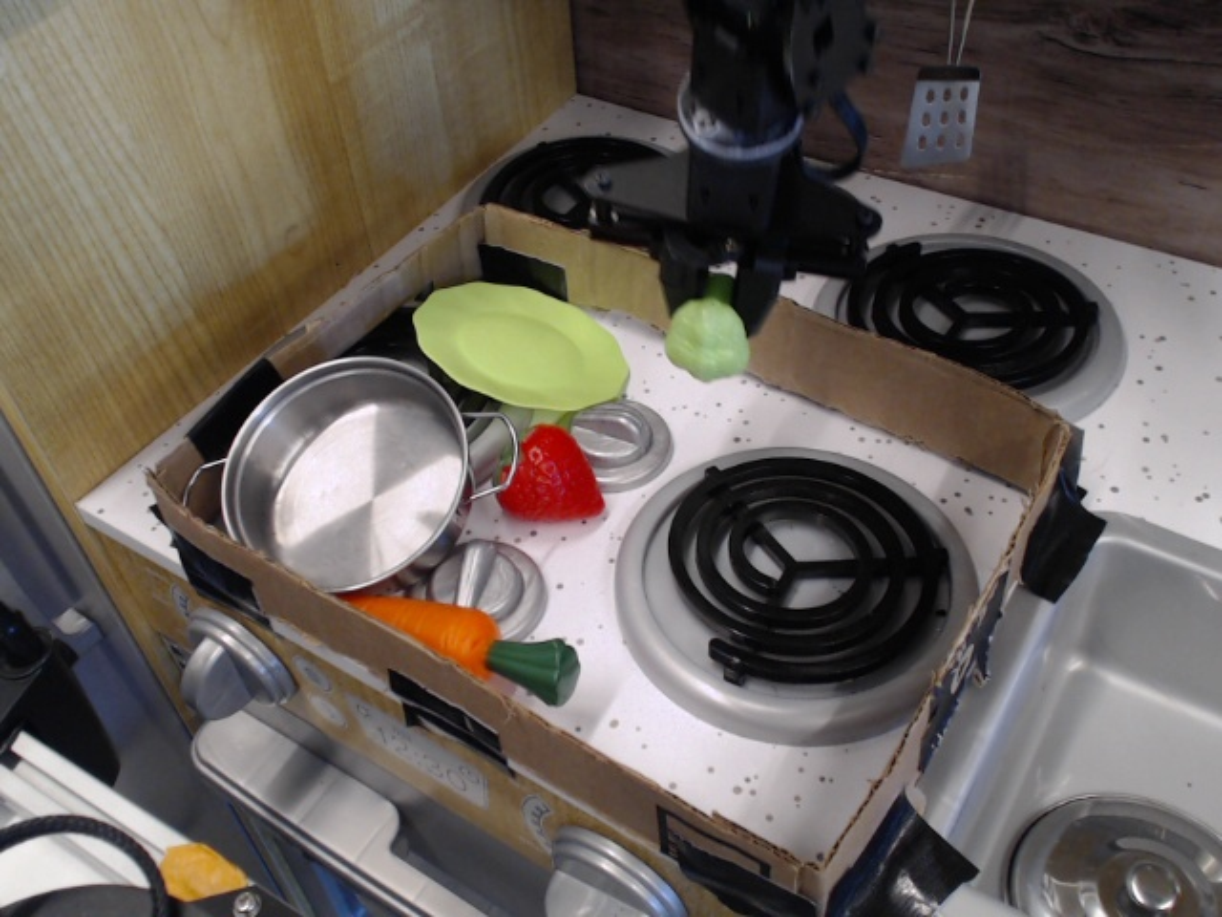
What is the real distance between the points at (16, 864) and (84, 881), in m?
0.018
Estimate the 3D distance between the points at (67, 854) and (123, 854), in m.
0.013
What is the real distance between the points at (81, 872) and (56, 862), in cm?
0.7
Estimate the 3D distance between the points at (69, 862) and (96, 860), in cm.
0.6
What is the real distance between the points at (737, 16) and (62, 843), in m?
0.262
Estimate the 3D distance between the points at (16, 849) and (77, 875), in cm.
1.8
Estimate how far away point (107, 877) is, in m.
0.261
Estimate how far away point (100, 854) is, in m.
0.264
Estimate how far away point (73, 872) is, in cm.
26.2
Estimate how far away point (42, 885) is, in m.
0.260
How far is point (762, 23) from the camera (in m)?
0.316
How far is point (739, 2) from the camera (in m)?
0.300
